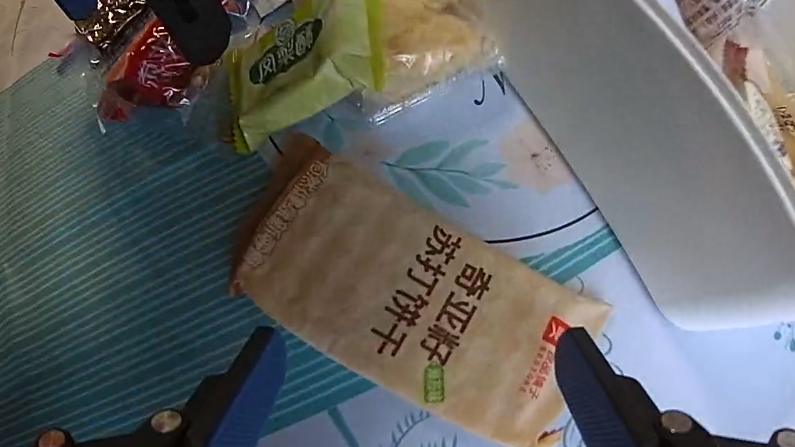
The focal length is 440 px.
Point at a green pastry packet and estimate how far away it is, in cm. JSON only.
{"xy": [304, 59], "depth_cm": 13.6}
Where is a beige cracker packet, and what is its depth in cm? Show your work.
Pixel: (418, 287)
Endpoints: (371, 380), (459, 228)
Apparent span = sqrt((459 - 371)**2 + (380 - 228)**2) = 176 px
True span ~ 5.7 cm
Depth = focal length * true span / apparent span = 440 * 5.7 / 176 = 14.2 cm
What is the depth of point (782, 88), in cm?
17.2
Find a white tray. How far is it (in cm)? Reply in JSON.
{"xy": [632, 123], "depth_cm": 12.0}
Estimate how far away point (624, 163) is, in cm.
13.3
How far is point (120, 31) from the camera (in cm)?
16.9
